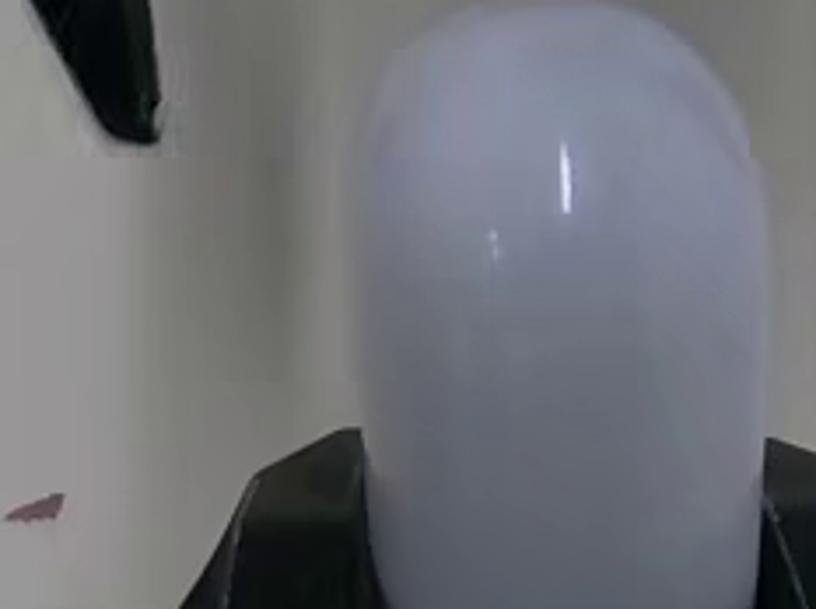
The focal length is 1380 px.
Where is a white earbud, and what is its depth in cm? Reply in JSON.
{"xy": [558, 246], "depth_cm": 6.3}
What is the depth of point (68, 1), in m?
0.075
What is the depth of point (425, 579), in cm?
6.7
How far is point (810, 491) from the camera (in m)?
0.079
